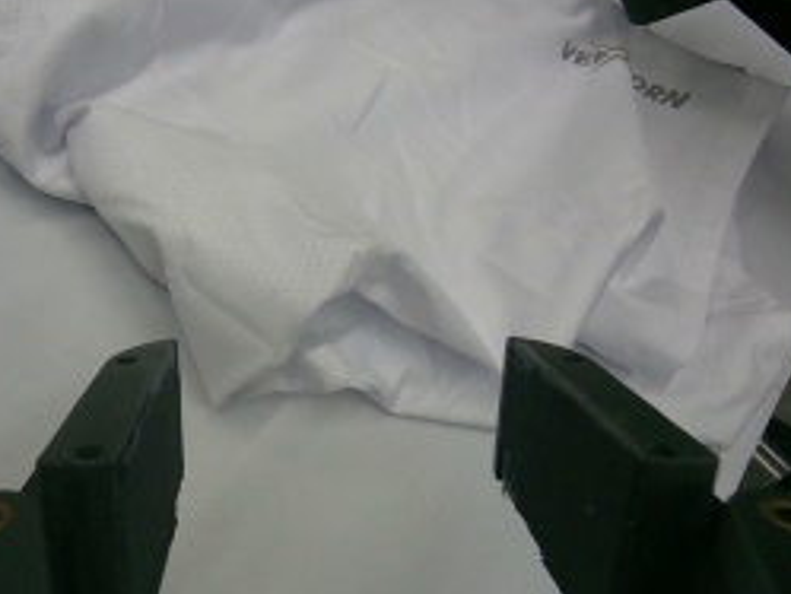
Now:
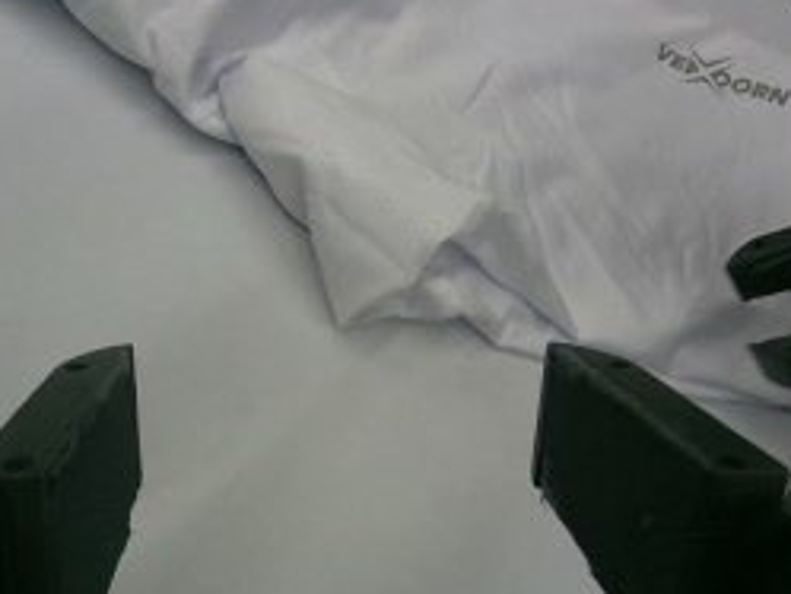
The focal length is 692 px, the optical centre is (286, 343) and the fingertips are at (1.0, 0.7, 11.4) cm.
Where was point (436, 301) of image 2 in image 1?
[318, 375]
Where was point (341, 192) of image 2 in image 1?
[197, 264]
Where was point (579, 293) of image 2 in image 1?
[493, 330]
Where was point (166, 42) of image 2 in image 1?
out of view
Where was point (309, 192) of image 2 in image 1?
[165, 264]
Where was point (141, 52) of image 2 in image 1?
out of view
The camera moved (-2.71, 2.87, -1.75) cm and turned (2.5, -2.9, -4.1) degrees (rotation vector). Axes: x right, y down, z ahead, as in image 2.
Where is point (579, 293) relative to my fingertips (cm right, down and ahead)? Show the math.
In image 1: (493, 330)
Lens distortion: small
Corrected for the turn = (493, 330) rotated by (-2.5, 2.9, 4.1) degrees = (531, 377)
Disparity in y = 377 - 293 = 84 px
Pixels from centre = 377 - 343 = 34 px
Depth = (focal length * move down - pixels from centre * move ahead) / disparity = (692 * 2.87 - 34 * (-1.75)) / 84 = (1986.04 - (-59.5)) / 84 = 2045.54 / 84 = 24.4 cm
Right of the camera = (x - centre x) * depth / focal length = (579 - 286) * 24.4 / 692 = 10.3 cm
Down from the camera = (y - centre y) * depth / focal length = (293 - 343) * 24.4 / 692 = -1.8 cm
From the fingertips = (right, down, depth) - fingertips = (10.3, -1.8, 24.4) - (1.0, 0.7, 11.4) = (9.3, -2.5, 13.0) cm
If I closed now, would that point be between the fingertips? no
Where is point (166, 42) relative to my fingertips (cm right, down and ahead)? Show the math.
In image 1: out of view, so can't triangulate
Depth by eye ~ 20.3 cm
Right of the camera = (x - centre x) * depth / focal length = (166 - 286) * 20.3 / 692 = -3.5 cm
Down from the camera = (y - centre y) * depth / focal length = (42 - 343) * 20.3 / 692 = -8.8 cm
From the fingertips = (right, down, depth) - fingertips = (-3.5, -8.8, 20.3) - (1.0, 0.7, 11.4) = (-4.5, -9.5, 8.9) cm
If I closed now, would that point be between the fingertips? no
